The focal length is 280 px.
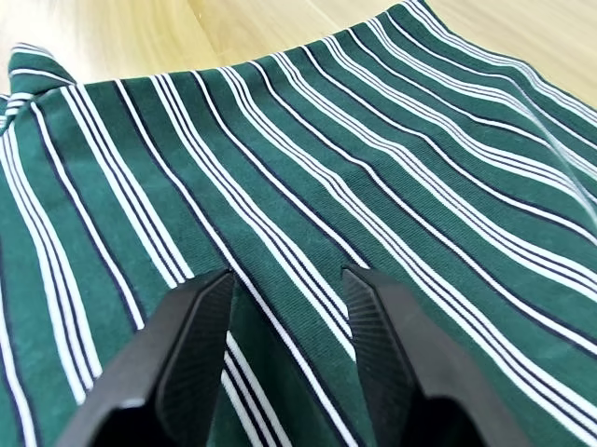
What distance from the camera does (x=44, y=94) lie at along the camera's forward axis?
13.8 centimetres

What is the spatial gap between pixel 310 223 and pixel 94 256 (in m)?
0.09

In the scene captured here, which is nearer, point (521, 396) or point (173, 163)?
point (521, 396)

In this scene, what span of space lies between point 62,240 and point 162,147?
0.06 meters

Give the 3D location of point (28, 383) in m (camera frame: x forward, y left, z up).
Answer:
(0.093, 0.090, -0.048)

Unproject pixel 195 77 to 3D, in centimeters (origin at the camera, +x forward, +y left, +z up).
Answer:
(15.5, 5.6, 8.9)

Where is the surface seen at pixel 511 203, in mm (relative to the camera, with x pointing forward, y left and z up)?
(128, -97, 17)

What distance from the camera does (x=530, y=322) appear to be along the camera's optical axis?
0.351 ft

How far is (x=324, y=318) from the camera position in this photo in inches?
4.19

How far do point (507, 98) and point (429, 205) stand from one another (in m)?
0.10

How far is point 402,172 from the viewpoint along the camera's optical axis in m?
0.14

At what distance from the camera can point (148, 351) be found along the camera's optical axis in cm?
6.0

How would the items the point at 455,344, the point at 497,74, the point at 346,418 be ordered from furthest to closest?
the point at 497,74, the point at 346,418, the point at 455,344

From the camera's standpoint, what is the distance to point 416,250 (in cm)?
11.9

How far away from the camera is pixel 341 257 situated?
0.383 ft

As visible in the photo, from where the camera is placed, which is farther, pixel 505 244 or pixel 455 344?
pixel 505 244

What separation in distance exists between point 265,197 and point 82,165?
82mm

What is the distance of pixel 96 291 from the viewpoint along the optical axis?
0.10 m

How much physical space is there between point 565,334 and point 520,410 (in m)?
0.03

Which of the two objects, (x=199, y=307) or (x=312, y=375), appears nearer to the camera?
(x=199, y=307)

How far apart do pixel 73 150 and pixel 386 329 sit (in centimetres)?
14.9

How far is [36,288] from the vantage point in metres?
0.10

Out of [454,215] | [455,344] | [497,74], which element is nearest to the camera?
[455,344]
